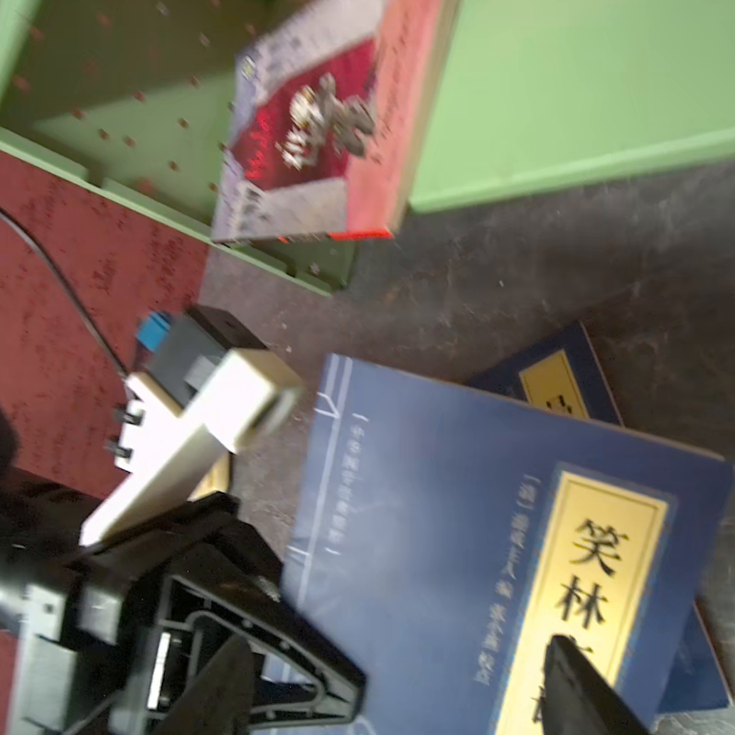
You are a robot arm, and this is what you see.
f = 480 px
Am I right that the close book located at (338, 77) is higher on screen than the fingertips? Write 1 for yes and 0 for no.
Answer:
1.
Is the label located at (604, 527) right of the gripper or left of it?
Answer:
My answer: right.
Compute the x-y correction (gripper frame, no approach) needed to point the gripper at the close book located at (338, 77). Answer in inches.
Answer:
Move 1.2 inches left and 4.7 inches up.
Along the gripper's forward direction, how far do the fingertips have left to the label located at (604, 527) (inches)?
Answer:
2.2 inches.
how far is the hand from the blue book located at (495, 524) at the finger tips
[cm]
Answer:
It measures 7.3 centimetres.
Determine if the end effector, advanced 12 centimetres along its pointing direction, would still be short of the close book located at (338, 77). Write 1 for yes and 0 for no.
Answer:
1
